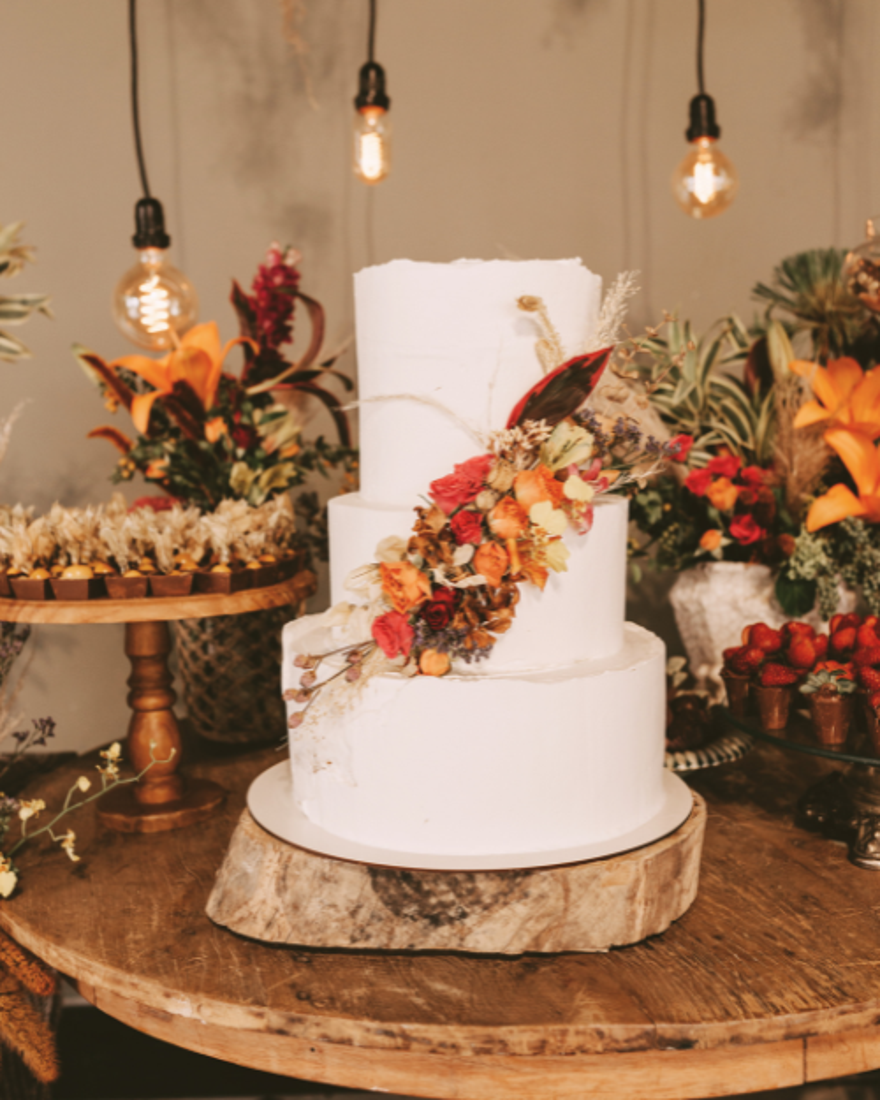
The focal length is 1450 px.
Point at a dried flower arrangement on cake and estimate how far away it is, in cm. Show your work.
Position in the image: (491, 530)
Edge pixels: (298, 724), (611, 347)
Apparent span = √((611 − 298)² + (724 − 347)²) = 490 px
Actual span ≈ 32.3 cm
Distance = focal length × actual span ÷ apparent span = 1450 × 32.3 ÷ 490 = 95.6 cm
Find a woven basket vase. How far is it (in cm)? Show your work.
Position in the image: (234, 674)
Edge pixels: (231, 615), (238, 743)
Apparent span = √((238 − 231)² + (743 − 615)²) = 128 px
Actual span ≈ 12.3 cm
Distance = focal length × actual span ÷ apparent span = 1450 × 12.3 ÷ 128 = 139.3 cm
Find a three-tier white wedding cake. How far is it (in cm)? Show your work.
Position in the image: (558, 650)
Edge pixels: (447, 264), (495, 850)
Apparent span = √((495 − 447)² + (850 − 264)²) = 588 px
Actual span ≈ 39.8 cm
Distance = focal length × actual span ÷ apparent span = 1450 × 39.8 ÷ 588 = 98.1 cm
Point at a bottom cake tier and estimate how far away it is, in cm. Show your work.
Position in the image: (488, 754)
Edge pixels: (291, 764), (660, 743)
Apparent span = √((660 − 291)² + (764 − 743)²) = 370 px
Actual span ≈ 24.7 cm
Distance = focal length × actual span ÷ apparent span = 1450 × 24.7 ÷ 370 = 96.8 cm
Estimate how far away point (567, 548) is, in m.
0.975
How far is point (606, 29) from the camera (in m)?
1.701
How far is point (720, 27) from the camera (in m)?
1.710
